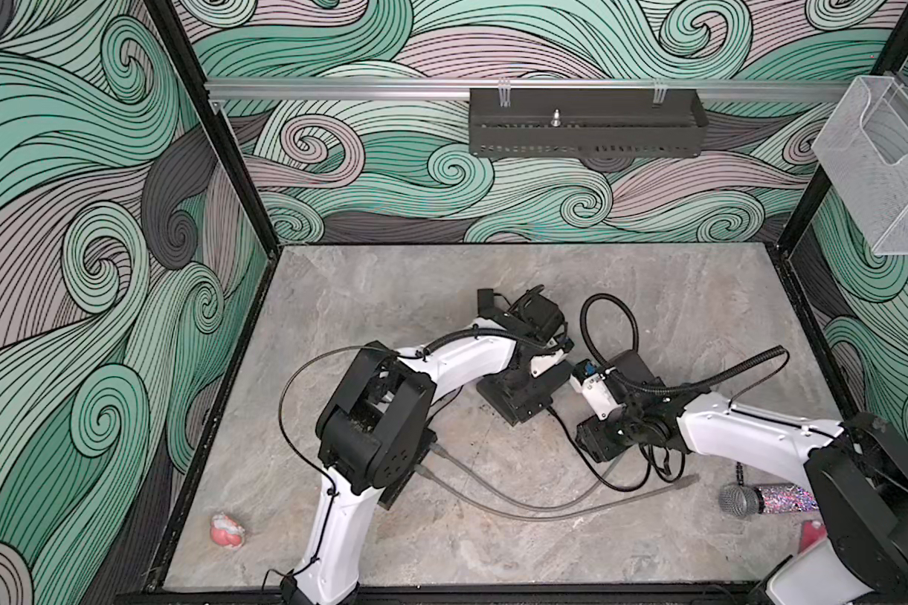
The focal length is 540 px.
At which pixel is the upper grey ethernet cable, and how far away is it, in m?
(487, 483), 0.886 m
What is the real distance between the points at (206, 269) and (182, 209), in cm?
12.8
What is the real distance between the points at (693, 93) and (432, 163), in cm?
52.7
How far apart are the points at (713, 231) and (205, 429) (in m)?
1.155
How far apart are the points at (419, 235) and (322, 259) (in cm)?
22.4
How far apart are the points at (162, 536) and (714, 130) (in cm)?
122.2
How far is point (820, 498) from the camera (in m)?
0.471
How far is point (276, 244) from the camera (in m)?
1.271
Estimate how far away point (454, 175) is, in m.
1.160
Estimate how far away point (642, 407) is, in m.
0.718
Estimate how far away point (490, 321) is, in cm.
72.2
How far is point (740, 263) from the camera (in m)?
1.228
